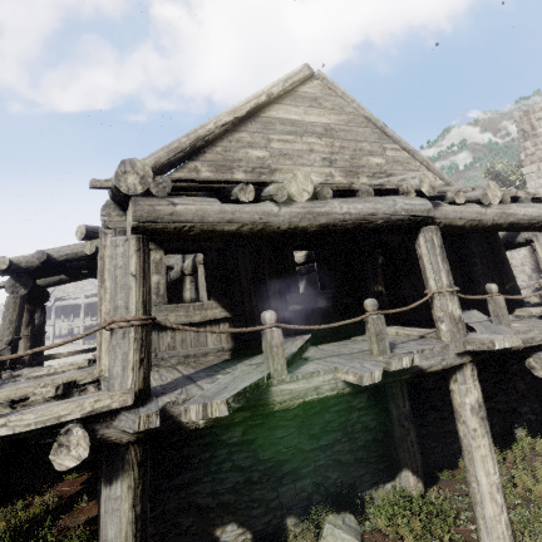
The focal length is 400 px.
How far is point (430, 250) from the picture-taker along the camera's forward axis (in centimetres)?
617

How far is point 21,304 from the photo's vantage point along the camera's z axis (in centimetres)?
1014

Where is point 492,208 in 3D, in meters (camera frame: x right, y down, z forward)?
(4.08, -1.16, 7.09)

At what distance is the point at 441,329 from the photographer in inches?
239

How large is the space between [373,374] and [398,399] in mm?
3506

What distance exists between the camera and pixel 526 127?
19.2m

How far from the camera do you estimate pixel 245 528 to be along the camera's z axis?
6.53 m

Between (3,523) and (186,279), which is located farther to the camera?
(186,279)

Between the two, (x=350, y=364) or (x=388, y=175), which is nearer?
(x=350, y=364)

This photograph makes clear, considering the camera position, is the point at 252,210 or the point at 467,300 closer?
the point at 252,210

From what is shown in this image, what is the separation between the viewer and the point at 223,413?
3760 millimetres

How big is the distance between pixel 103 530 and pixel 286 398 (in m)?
2.05

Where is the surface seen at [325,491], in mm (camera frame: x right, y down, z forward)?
(918, 3583, 6925)

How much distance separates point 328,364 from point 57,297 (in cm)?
4812

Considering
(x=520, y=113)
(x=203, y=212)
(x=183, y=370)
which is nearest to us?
(x=203, y=212)

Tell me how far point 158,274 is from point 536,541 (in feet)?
22.3

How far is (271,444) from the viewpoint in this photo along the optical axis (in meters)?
6.84

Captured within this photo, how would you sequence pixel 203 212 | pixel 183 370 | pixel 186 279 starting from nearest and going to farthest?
pixel 203 212
pixel 183 370
pixel 186 279

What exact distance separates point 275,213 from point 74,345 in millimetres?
45768

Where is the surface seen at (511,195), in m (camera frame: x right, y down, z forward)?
(4.84, -1.55, 7.71)

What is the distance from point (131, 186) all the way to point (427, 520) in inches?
257

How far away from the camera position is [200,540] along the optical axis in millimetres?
6305

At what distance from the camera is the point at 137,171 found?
474 cm
